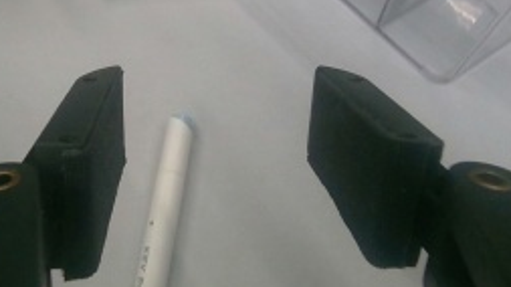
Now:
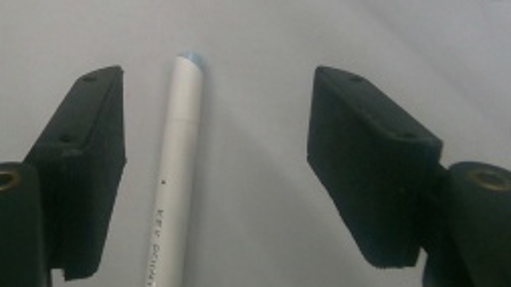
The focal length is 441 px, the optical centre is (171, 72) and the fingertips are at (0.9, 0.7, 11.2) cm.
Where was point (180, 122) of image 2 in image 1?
[170, 173]
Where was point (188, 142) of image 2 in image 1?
[176, 191]
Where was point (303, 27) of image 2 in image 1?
[280, 97]
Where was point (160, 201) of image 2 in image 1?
[148, 239]
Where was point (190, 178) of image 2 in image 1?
[176, 223]
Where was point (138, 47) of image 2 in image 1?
[138, 108]
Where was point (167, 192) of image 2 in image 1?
[155, 231]
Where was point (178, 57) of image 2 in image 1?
[172, 117]
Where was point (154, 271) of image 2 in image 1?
out of view
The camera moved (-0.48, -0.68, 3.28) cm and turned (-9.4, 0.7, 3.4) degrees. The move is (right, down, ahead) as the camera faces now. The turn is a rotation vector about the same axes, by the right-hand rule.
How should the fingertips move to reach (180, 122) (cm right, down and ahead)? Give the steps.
In image 1: (170, 173)
Lens distortion: small
Without the rotation = (170, 173) rotated by (9.4, -0.7, -3.4) degrees = (168, 99)
Shift in y = 99 - 122 = -23 px
Pixels from centre = 99 - 72 = 27 px
Depth = (focal length * move down - pixels from centre * move ahead) / shift = (441 * (-0.68) - 27 * 3.28) / (-23) = (-299.88 - 88.56) / (-23) = -388.44 / (-23) = 16.9 cm
Right of the camera = (x - centre x) * depth / focal length = (180 - 171) * 16.9 / 441 = 0.3 cm
Down from the camera = (y - centre y) * depth / focal length = (122 - 72) * 16.9 / 441 = 1.9 cm
From the fingertips = (right, down, depth) - fingertips = (0.3, 1.9, 16.9) - (0.9, 0.7, 11.2) = (-0.6, 1.2, 5.7) cm
Would the fingertips close on that exact spot? no
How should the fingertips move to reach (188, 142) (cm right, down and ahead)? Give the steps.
In image 1: (176, 191)
Lens distortion: small
Without the rotation = (176, 191) rotated by (9.4, -0.7, -3.4) degrees = (175, 116)
Shift in y = 116 - 142 = -26 px
Pixels from centre = 116 - 72 = 44 px
Depth = (focal length * move down - pixels from centre * move ahead) / shift = (441 * (-0.68) - 44 * 3.28) / (-26) = (-299.88 - 144.32) / (-26) = -444.2 / (-26) = 17.1 cm
Right of the camera = (x - centre x) * depth / focal length = (188 - 171) * 17.1 / 441 = 0.7 cm
Down from the camera = (y - centre y) * depth / focal length = (142 - 72) * 17.1 / 441 = 2.7 cm
From the fingertips = (right, down, depth) - fingertips = (0.7, 2.7, 17.1) - (0.9, 0.7, 11.2) = (-0.2, 2.0, 5.9) cm
Would the fingertips close on that exact spot? no
